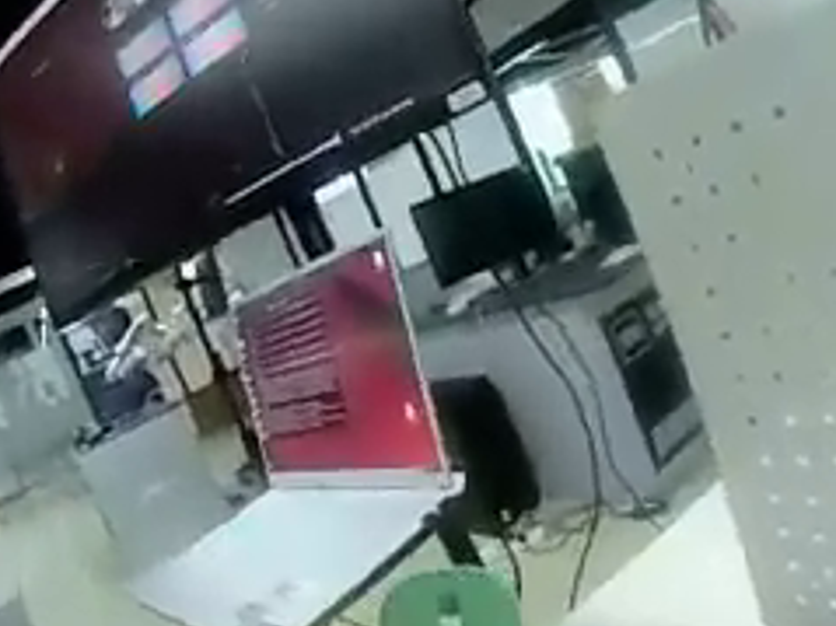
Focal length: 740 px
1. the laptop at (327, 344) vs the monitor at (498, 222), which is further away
the monitor
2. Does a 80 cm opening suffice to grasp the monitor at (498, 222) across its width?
yes
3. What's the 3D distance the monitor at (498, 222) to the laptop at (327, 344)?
approximately 227.6 cm
